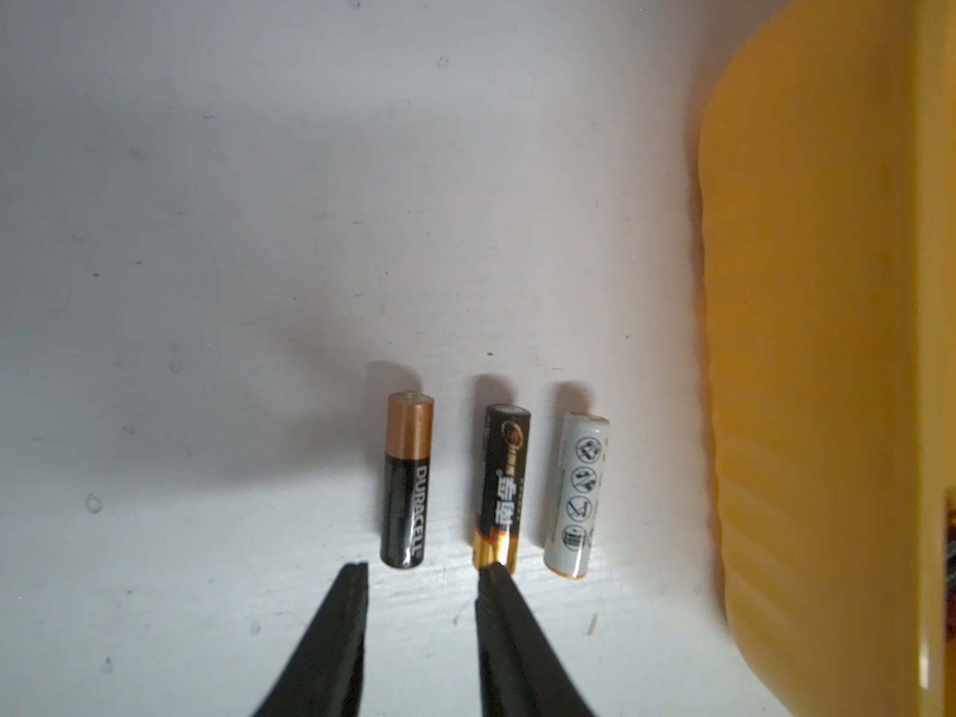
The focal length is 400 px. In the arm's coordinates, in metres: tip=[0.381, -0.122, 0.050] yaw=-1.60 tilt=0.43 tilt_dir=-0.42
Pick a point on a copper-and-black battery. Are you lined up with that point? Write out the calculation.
Copper-and-black battery: pixel (406, 490)
Going straight down, the gripper lands at: (411, 525)
Offset right in the image ≈ -0.001 m
Offset up in the image ≈ 0.010 m
Image right, in the arm's axes = (cos(yaw), sin(yaw)) = (cos(-1.60), sin(-1.60)) = (-0.029, -1.000)
Image up, in the arm's axes = (-sin(yaw), cos(yaw)) = (1.000, -0.029)
Move = offset right × image right + offset up × image up = -0.001 × (-0.029, -1.000) + 0.010 × (1.000, -0.029) = (0.010, 0.001) m
Goal = tip + move = (0.381, -0.122) + (0.010, 0.001) = (0.391, -0.121) m
Distance to move = √(0.010² + 0.001²) = 0.010 m
Lined up (within 0.02 m)? 0.010 < 0.02, so yes
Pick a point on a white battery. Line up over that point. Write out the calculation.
White battery: pixel (578, 493)
Going straight down, the gripper lands at: (411, 525)
Offset right in the image ≈ 0.053 m
Offset up in the image ≈ 0.006 m
Image right, in the arm's axes = (cos(yaw), sin(yaw)) = (cos(-1.60), sin(-1.60)) = (-0.029, -1.000)
Image up, in the arm's axes = (-sin(yaw), cos(yaw)) = (1.000, -0.029)
Move = offset right × image right + offset up × image up = 0.053 × (-0.029, -1.000) + 0.006 × (1.000, -0.029) = (0.004, -0.053) m
Goal = tip + move = (0.381, -0.122) + (0.004, -0.053) = (0.385, -0.175) m
Distance to move = √(0.004² + (-0.053)²) = 0.053 m
Lined up already (within 0.02 m)? 0.053 ≥ 0.02, so no
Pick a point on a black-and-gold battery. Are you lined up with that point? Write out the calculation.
Black-and-gold battery: pixel (502, 484)
Going straight down, the gripper lands at: (411, 525)
Offset right in the image ≈ 0.028 m
Offset up in the image ≈ 0.010 m
Image right, in the arm's axes = (cos(yaw), sin(yaw)) = (cos(-1.60), sin(-1.60)) = (-0.029, -1.000)
Image up, in the arm's axes = (-sin(yaw), cos(yaw)) = (1.000, -0.029)
Move = offset right × image right + offset up × image up = 0.028 × (-0.029, -1.000) + 0.010 × (1.000, -0.029) = (0.009, -0.028) m
Goal = tip + move = (0.381, -0.122) + (0.009, -0.028) = (0.390, -0.150) m
Distance to move = √(0.009² + (-0.028)²) = 0.029 m
Lined up (within 0.02 m)? 0.029 ≥ 0.02, so no
